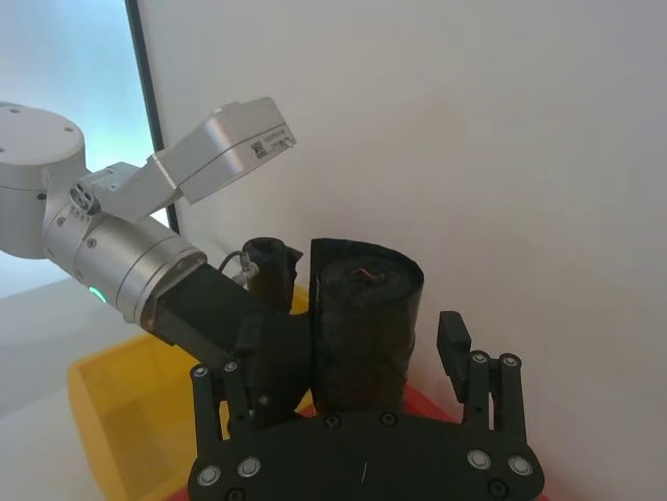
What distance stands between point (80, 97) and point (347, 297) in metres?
0.862

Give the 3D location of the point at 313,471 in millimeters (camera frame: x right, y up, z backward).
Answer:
(-6, -55, -101)

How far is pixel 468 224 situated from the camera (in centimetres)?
30.1

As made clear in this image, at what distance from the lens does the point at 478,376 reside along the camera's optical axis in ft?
0.458

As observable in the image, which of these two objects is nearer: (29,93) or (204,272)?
(204,272)

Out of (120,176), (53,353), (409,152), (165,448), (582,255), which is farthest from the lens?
(53,353)

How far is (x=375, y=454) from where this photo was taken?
0.104 m

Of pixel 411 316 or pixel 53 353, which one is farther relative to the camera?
pixel 53 353

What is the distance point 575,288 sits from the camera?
0.826 feet

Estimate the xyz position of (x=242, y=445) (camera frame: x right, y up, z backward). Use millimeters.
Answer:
(-25, -52, -108)

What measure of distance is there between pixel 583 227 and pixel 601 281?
0.034 m

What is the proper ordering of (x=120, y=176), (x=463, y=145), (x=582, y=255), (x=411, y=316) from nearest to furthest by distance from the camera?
(x=411, y=316) < (x=120, y=176) < (x=582, y=255) < (x=463, y=145)

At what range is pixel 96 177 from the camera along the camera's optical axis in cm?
21.5

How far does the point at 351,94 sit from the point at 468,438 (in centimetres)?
31.1

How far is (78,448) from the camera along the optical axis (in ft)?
1.236

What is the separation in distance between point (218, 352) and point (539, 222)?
209 mm

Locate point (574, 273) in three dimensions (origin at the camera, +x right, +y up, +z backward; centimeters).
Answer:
(14.7, -1.5, -25.0)

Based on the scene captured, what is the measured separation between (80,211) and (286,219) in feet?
0.979

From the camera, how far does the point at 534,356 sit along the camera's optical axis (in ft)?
0.953

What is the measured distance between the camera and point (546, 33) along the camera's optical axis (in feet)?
0.733

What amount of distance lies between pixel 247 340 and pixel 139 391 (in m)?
0.329

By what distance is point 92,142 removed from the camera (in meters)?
0.839

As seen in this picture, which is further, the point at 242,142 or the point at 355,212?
the point at 355,212
